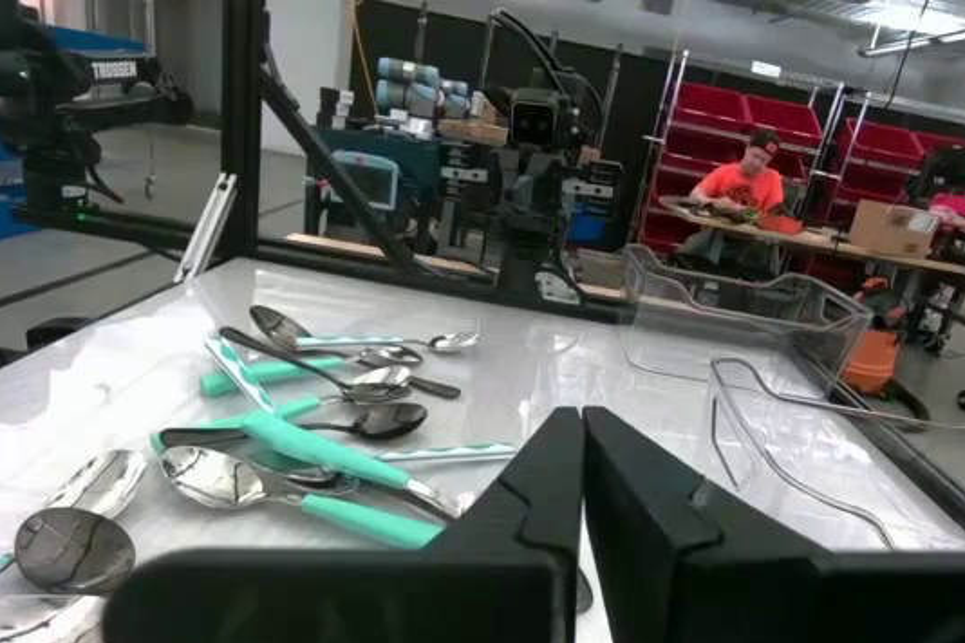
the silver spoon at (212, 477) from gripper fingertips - 28.7cm
